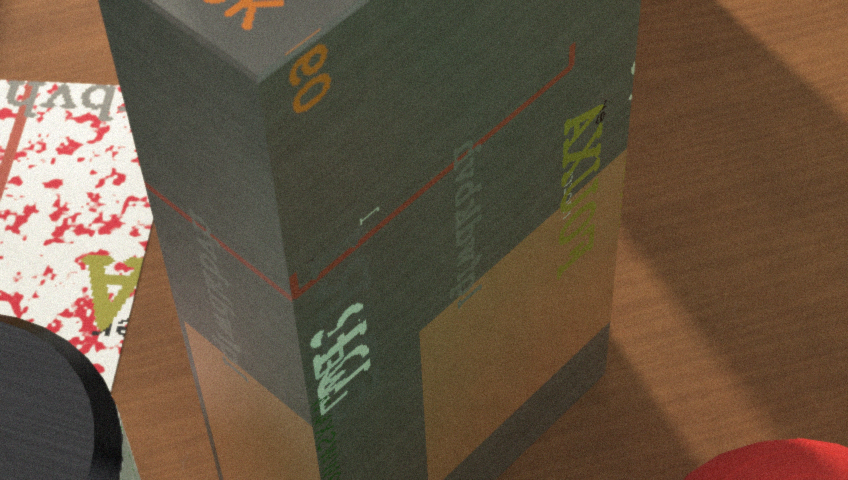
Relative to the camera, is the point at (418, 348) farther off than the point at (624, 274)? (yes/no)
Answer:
no
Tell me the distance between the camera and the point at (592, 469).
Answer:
The point at (592, 469) sits about 421 millimeters away.
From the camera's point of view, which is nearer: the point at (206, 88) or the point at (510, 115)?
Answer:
The point at (206, 88) is the nearer one.
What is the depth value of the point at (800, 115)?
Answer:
Depth: 491 millimeters.
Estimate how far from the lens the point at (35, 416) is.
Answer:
It's about 291 millimeters away.
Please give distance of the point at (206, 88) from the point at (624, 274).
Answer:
roughly 215 millimeters
